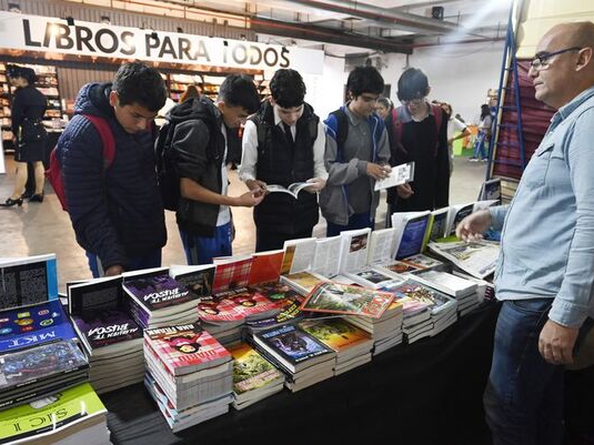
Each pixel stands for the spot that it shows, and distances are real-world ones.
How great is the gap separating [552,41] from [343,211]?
1514 millimetres

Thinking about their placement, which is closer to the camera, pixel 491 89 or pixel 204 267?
pixel 204 267

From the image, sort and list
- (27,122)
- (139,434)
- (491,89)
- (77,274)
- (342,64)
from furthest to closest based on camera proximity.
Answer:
(342,64), (491,89), (27,122), (77,274), (139,434)

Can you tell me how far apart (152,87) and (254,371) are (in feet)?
3.33

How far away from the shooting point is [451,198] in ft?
23.9

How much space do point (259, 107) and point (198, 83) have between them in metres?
10.1

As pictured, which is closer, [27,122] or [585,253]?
[585,253]

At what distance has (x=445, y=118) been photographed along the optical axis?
3.15m

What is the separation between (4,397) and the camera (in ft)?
3.23

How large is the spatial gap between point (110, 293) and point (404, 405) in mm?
1102

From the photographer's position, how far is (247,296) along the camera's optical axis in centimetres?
158

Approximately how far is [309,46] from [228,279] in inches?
628

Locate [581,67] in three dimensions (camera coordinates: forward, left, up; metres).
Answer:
(1.25, -0.81, 0.44)

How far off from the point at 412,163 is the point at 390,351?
1.59m

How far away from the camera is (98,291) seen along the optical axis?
4.43 ft

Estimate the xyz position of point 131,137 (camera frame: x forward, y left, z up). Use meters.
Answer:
(1.73, 0.64, 0.33)

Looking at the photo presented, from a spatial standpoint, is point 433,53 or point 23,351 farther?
point 433,53

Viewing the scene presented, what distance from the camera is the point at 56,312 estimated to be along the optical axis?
134 cm

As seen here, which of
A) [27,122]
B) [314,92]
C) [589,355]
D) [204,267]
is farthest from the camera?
[314,92]

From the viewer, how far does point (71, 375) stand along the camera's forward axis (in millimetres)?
1069

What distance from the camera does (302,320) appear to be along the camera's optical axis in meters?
1.51

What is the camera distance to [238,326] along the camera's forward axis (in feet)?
4.67

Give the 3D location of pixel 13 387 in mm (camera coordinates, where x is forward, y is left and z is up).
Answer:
(990, 619, -362)
